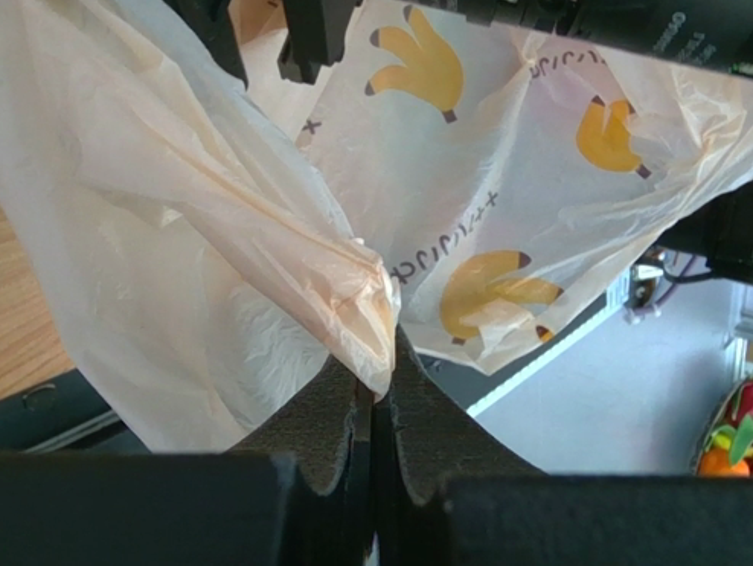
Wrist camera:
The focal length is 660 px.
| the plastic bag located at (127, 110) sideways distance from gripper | 4.5 cm left. |
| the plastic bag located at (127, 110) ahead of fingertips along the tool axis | 1.5 cm. |
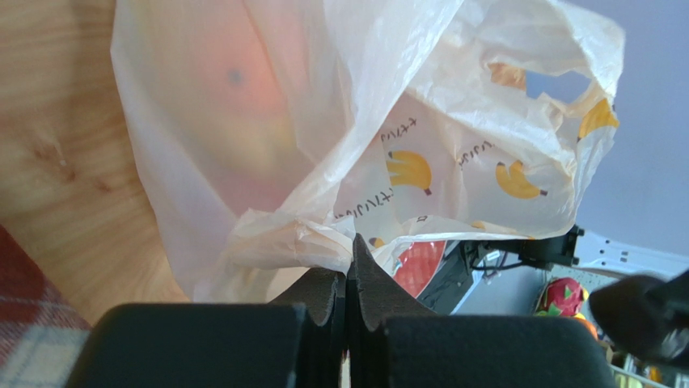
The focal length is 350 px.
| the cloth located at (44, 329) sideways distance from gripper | 17.8 cm left. |
